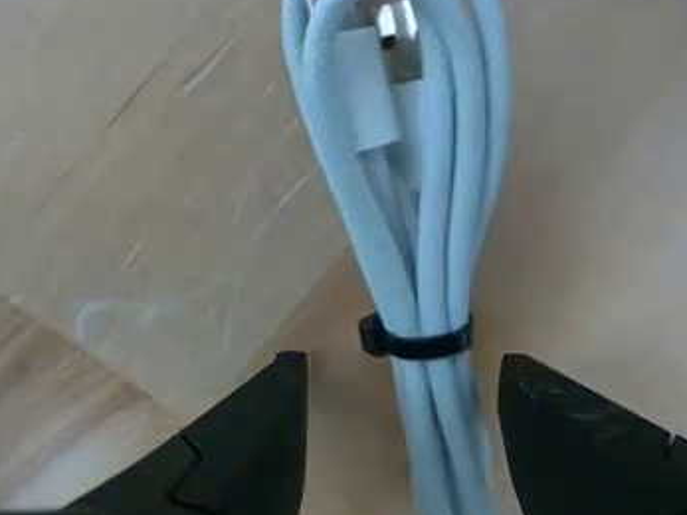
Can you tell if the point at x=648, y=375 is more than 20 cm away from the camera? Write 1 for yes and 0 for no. 0
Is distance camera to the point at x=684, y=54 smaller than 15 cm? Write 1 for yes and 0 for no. 1
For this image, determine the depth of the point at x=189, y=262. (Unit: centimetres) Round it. 10 cm
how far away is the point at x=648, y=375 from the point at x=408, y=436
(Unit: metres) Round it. 0.05 m
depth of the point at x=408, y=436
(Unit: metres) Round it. 0.10 m
